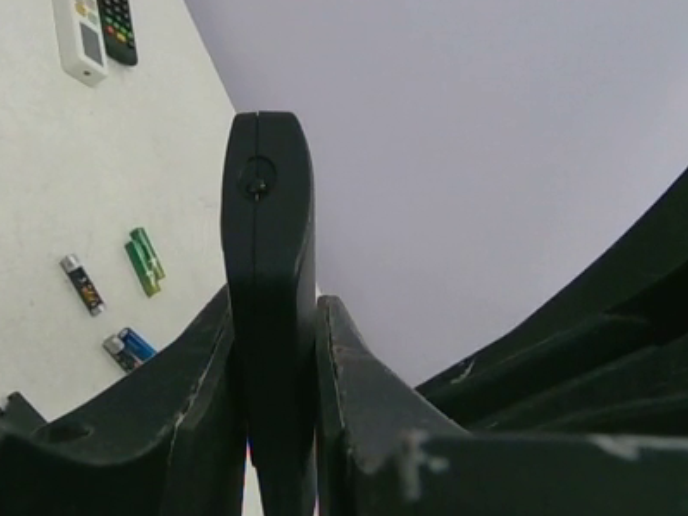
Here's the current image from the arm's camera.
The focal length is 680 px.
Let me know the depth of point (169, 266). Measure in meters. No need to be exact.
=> 0.55 m
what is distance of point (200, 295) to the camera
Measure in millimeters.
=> 575 mm
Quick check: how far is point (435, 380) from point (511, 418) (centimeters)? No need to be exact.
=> 2 cm
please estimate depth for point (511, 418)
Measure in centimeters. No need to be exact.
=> 16 cm
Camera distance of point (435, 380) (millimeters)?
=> 173 mm
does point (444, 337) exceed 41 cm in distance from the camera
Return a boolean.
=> true
